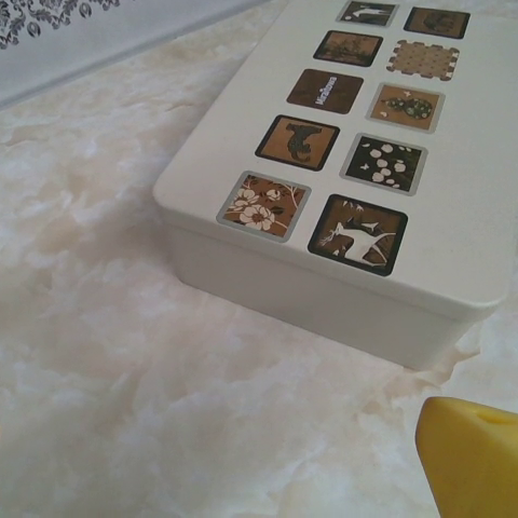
Prompt: fingers to the white box at [423, 159] how far
(A) 0.39 m
(B) 0.10 m
(C) 0.20 m
Response: C

